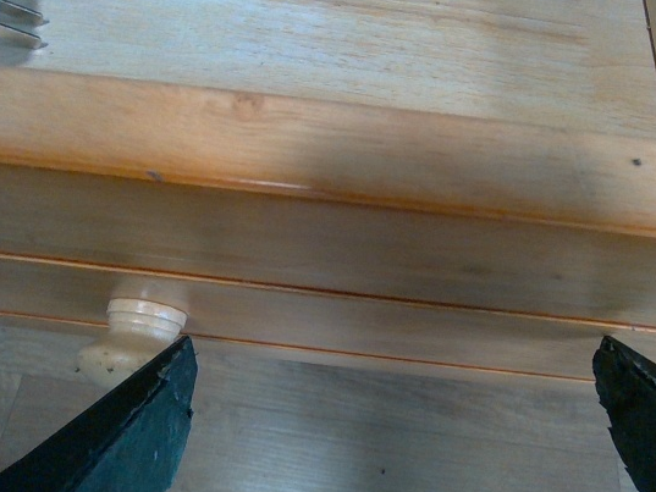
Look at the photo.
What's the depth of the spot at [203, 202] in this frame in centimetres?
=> About 6.5 cm.
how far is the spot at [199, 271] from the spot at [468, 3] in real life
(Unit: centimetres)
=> About 18.4 cm.
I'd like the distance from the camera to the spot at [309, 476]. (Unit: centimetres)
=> About 43.9 cm.
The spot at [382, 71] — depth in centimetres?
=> About 19.4 cm.
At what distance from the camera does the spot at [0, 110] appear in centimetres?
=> About 6.4 cm.
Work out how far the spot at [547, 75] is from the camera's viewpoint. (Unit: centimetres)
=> About 19.7 cm.
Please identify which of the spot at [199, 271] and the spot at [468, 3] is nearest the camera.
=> The spot at [199, 271].
